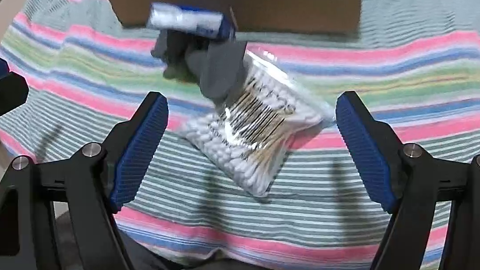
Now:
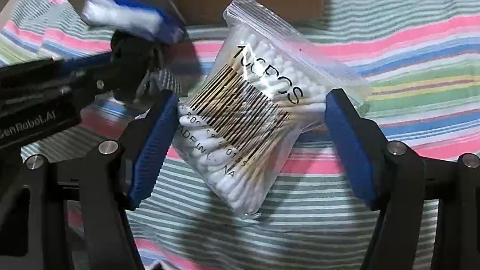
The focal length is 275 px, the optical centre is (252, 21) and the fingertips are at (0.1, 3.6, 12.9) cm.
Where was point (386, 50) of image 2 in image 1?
[404, 55]
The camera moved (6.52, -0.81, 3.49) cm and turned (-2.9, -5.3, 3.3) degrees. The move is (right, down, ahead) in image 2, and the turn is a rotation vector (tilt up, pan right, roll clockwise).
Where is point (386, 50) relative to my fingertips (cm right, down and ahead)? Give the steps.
Same point in image 1: (404, 55)
Lens distortion: too large to triangulate
Depth by eye ≈ 16.6 cm
Right of the camera ≈ 8.9 cm
Down from the camera ≈ 1.9 cm
From the fingertips = (right, down, depth) - fingertips = (8.9, 1.9, 16.6) - (0.1, 3.6, 12.9) = (8.8, -1.7, 3.7) cm
Would closing now pinch that exact spot? no
